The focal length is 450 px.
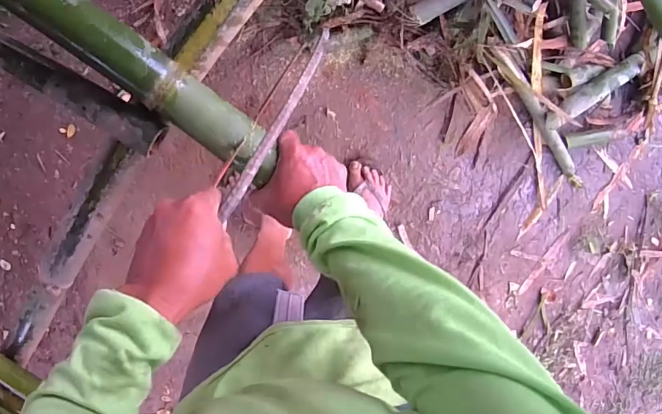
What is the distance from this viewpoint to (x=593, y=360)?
1424 mm

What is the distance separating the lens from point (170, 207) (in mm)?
328

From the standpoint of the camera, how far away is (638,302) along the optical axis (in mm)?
1363

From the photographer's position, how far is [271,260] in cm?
96.2

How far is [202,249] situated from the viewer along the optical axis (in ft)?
1.081

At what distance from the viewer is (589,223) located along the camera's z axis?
4.106 feet

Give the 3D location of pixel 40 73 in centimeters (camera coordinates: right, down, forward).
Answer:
(-32.3, -16.5, 42.4)

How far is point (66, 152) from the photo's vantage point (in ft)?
3.511

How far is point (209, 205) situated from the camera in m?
0.339

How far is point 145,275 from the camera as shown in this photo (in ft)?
1.021

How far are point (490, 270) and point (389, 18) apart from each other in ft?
2.467

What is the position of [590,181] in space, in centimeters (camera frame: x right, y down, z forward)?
(80.1, -9.7, 120.7)

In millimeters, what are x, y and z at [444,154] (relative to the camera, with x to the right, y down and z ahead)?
(301, -139, 1152)

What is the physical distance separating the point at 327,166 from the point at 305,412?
271mm

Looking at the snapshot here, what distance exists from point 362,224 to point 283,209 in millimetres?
90
